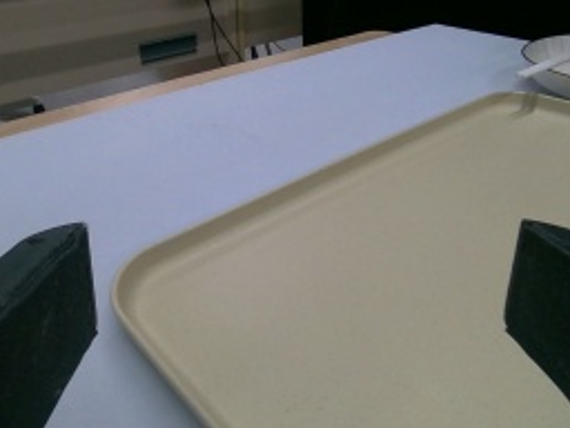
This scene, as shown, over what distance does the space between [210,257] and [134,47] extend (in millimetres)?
1347

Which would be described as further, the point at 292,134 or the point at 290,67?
the point at 290,67

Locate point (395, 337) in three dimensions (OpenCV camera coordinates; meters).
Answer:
(0.044, 0.050, 0.200)

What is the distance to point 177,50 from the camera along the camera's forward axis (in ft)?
4.93

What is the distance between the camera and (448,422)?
0.17m

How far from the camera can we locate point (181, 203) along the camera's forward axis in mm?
288

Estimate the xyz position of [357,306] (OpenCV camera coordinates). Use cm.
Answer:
(3.1, 4.0, 21.4)

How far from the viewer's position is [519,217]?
0.28 metres

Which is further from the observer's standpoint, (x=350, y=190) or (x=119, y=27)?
(x=119, y=27)

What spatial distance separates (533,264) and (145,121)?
35.8 centimetres

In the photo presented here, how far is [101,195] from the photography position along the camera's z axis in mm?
296

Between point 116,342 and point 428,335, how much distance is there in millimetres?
128

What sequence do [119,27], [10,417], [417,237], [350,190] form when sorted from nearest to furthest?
[10,417] → [417,237] → [350,190] → [119,27]

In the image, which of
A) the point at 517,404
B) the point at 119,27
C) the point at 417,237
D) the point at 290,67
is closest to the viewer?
the point at 517,404

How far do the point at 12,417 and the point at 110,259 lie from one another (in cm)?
18.3

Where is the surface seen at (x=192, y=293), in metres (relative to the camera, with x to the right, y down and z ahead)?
(-0.043, 0.036, 0.220)

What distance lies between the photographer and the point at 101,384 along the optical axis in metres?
0.18

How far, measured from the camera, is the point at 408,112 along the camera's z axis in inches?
16.20

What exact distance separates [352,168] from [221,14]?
1402 millimetres

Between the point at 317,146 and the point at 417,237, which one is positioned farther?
the point at 317,146

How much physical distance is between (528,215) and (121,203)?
23.4 cm

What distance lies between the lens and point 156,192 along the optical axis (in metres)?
0.30

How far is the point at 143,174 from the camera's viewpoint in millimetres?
319
